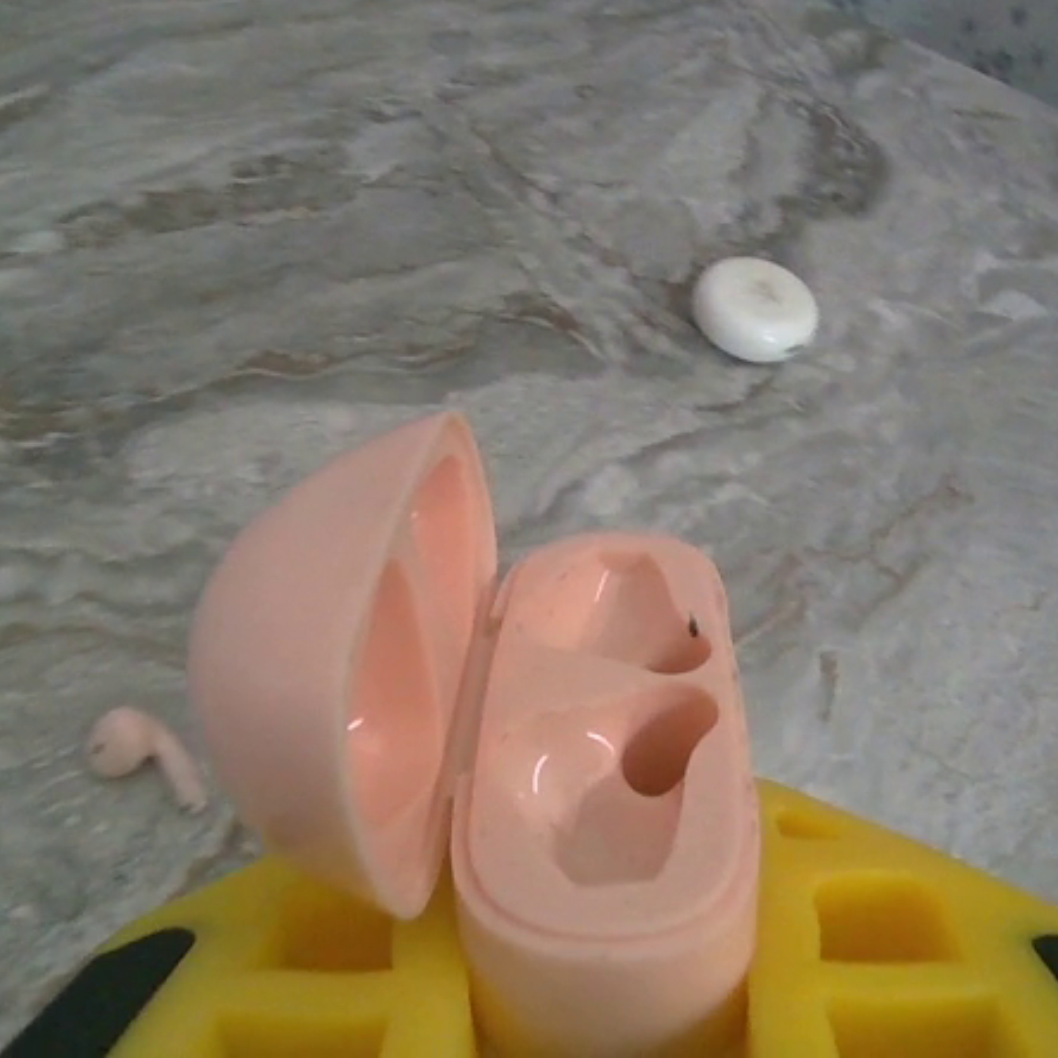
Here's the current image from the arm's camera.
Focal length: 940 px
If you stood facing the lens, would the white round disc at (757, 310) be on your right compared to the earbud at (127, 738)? No
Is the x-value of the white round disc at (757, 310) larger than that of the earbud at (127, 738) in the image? Yes
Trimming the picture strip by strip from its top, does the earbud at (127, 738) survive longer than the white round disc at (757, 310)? Yes
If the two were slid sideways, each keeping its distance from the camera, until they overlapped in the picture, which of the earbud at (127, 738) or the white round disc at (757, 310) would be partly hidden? The white round disc
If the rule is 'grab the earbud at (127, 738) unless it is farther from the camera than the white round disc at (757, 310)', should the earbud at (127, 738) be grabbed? Yes
